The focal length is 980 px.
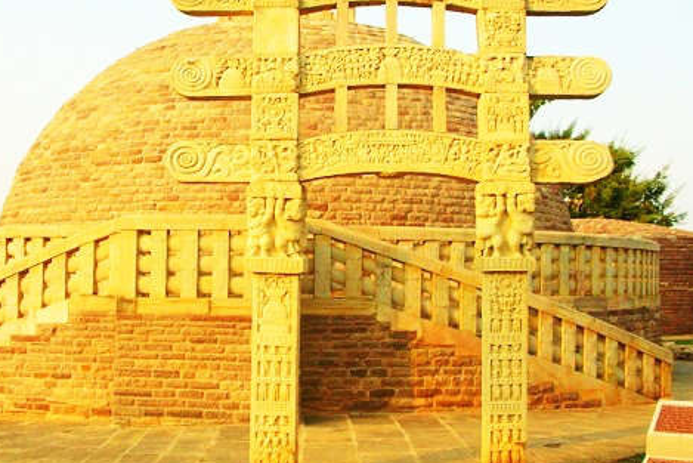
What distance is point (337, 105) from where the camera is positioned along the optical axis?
9.04m

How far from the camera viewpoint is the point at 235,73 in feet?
29.2

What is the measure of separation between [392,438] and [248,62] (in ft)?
14.4

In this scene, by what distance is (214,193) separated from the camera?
16.3m

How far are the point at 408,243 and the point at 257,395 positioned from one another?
6.13 m

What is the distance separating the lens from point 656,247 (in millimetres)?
18841

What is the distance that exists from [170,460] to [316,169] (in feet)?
10.7

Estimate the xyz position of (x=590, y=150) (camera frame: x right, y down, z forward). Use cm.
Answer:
(218, -73, 897)

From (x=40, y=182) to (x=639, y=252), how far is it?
11.0 metres

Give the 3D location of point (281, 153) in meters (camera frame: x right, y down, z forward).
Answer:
(-0.59, -0.71, 8.82)

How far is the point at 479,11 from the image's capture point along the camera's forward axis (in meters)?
9.07

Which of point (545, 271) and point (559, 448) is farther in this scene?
point (545, 271)

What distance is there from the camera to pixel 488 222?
8810mm

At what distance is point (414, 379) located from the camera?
12.5 metres

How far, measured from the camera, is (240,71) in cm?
889

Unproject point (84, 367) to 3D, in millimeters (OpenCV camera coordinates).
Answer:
(-3265, 1700, 12112)

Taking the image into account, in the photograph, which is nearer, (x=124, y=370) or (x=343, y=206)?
(x=124, y=370)

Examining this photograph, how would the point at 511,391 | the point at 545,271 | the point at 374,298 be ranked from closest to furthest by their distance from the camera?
the point at 511,391 < the point at 374,298 < the point at 545,271

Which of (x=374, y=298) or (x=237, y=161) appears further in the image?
(x=374, y=298)

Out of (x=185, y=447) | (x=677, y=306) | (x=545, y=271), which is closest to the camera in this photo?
(x=185, y=447)

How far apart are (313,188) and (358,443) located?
6.66 m

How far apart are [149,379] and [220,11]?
15.9 feet

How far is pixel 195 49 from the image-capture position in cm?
1877
